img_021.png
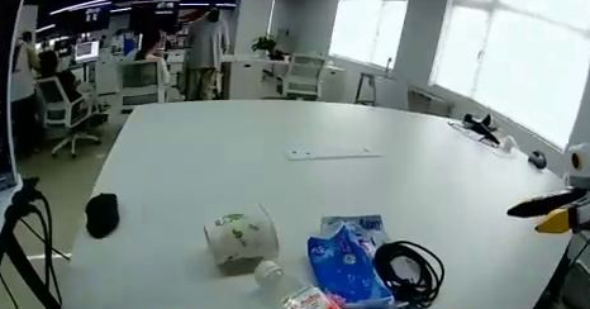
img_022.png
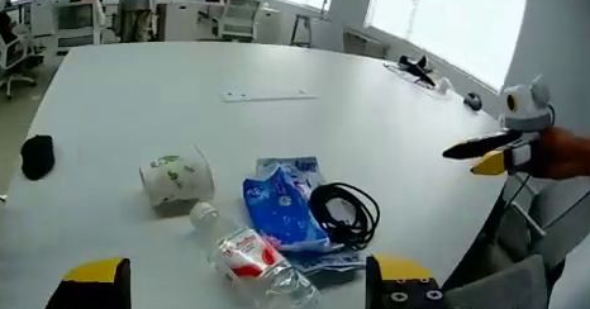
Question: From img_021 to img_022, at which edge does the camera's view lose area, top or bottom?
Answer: Top

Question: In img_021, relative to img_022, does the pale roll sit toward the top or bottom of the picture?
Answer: Bottom

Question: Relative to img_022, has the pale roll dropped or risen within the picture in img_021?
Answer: Dropped

